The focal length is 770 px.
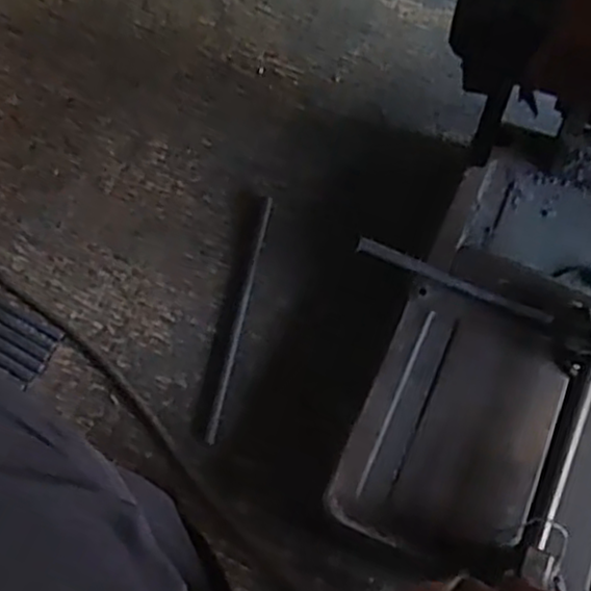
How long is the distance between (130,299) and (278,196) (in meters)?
0.192

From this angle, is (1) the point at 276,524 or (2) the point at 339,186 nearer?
(1) the point at 276,524

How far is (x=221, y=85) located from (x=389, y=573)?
1.844ft

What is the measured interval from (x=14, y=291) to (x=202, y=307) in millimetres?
196

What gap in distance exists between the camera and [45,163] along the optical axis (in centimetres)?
84.3

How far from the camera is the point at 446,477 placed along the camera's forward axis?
24.99 inches

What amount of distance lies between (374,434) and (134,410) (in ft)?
0.761

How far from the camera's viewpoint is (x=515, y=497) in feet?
2.044

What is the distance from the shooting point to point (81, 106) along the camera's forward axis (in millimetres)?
878

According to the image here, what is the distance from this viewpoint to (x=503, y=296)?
68.7 cm

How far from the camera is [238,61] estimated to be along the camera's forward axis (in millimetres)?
910

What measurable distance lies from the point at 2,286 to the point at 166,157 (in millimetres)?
226

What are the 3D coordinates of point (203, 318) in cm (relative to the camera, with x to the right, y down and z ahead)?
(-9.3, 2.3, 77.0)

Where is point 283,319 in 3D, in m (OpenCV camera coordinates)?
(-0.012, 0.024, 0.757)

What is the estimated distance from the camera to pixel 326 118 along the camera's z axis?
2.882 ft

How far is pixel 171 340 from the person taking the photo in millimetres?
762

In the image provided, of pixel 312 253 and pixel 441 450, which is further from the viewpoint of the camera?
pixel 312 253

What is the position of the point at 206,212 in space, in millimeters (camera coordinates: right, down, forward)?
(-96, -89, 822)

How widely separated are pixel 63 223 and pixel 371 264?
1.103 feet

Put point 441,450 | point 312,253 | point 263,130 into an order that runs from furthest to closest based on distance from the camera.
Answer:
point 263,130, point 312,253, point 441,450

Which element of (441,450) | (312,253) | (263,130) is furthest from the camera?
(263,130)

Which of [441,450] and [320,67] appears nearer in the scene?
[441,450]

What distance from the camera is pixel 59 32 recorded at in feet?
3.043
